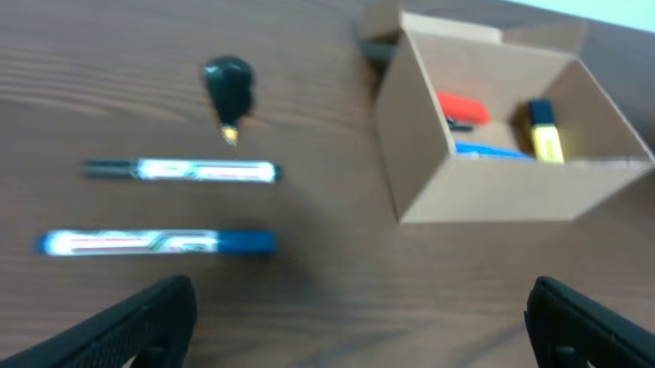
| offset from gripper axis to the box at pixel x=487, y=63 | Right: 12.5 centimeters, up: 1.0 centimeters. |
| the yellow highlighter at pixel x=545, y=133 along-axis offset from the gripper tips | 27.7 centimeters. |
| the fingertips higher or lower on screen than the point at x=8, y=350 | Higher. |
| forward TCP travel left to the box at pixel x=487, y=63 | 28.9 centimeters. |
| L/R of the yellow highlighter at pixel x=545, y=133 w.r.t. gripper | Right. |
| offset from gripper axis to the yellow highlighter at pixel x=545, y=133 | Right: 19.2 centimeters, down: 5.8 centimeters. |
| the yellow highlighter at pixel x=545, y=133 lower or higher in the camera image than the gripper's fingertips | Higher. |
